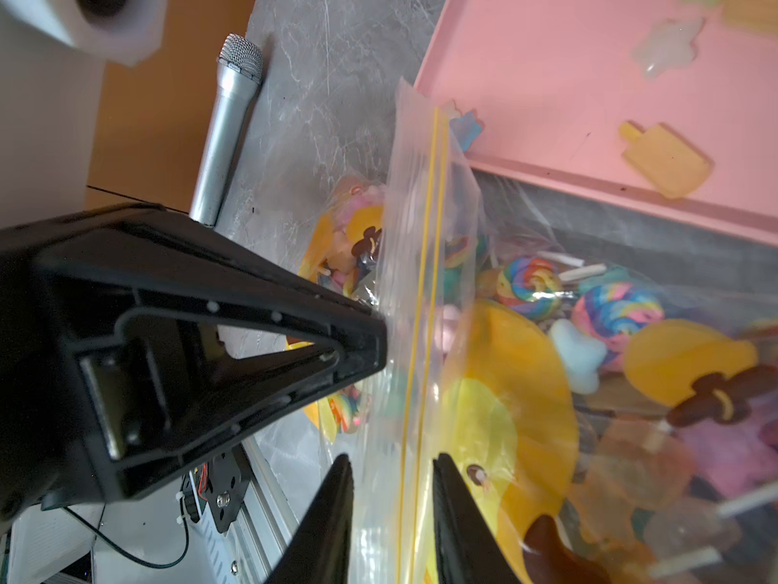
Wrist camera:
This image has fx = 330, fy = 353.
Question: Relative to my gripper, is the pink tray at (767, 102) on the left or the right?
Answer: From what I can see, right.

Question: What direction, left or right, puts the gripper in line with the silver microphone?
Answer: Easy: left.

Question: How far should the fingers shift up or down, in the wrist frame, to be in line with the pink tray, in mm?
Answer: Just 90 mm up.

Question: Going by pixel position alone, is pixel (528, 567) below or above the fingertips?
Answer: Pixel (528, 567) appears below the fingertips in the photo.

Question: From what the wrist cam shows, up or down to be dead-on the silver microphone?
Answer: Camera frame says up.

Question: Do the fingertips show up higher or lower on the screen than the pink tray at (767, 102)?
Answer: The fingertips are lower in the frame.

